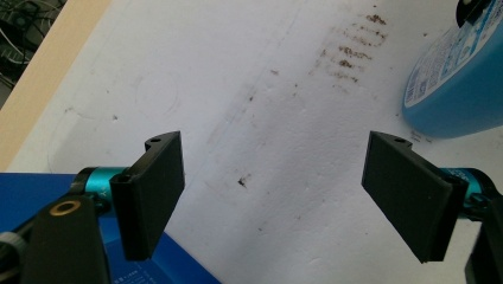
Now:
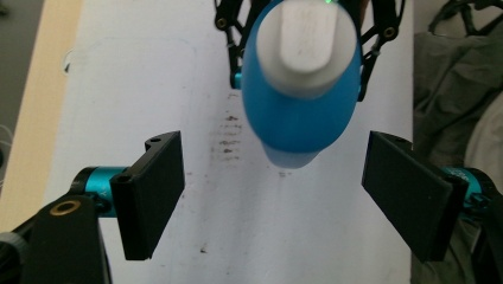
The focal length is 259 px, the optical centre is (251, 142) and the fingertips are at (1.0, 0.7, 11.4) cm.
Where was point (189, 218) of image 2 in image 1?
[245, 131]
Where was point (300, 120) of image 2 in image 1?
out of view
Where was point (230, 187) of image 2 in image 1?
[323, 116]
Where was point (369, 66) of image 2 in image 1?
out of view
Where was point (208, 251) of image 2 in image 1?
[248, 186]
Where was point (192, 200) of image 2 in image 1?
[261, 111]
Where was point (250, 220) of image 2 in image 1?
[329, 177]
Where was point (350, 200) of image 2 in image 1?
out of view
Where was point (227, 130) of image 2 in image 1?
[359, 34]
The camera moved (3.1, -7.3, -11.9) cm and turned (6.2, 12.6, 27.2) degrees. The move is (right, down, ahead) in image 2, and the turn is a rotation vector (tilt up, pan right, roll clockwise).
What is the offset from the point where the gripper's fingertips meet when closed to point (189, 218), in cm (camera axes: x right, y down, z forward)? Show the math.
Same point in image 1: (245, 131)
Lens distortion: small
With the camera's turn undone = (245, 131) rotated by (-6.2, -12.6, -27.2) degrees = (191, 176)
Disparity in y = 176 − 218 = -42 px
Pixels from centre = 176 − 142 = 34 px
Depth = (focal length × move down − pixels from centre × move ahead) / disparity = (259 × (-7.3) − 34 × (-11.9)) / (-42) = (-1890.7 − (-404.6)) / (-42) = -1486.1 / (-42) = 35.4 cm
Right of the camera ≈ -8.5 cm
Down from the camera ≈ 10.6 cm
From the fingertips = (right, down, depth) − fingertips = (-8.5, 10.6, 35.4) − (1.0, 0.7, 11.4) = (-9.5, 9.9, 24.0) cm
Would closing now pinch that exact spot? no
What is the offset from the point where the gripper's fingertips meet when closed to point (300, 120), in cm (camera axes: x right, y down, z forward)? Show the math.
Same point in image 1: out of view, so can't triangulate
Depth ≈ 11.2 cm
Right of the camera = (x − centre x) × depth / focal length = (300 − 251) × 11.2 / 259 = 2.1 cm
Down from the camera = (y − centre y) × depth / focal length = (120 − 142) × 11.2 / 259 = -1.0 cm
From the fingertips = (right, down, depth) − fingertips = (2.1, -1.0, 11.2) − (1.0, 0.7, 11.4) = (1.1, -1.7, -0.2) cm
Would closing now pinch that exact spot? maybe
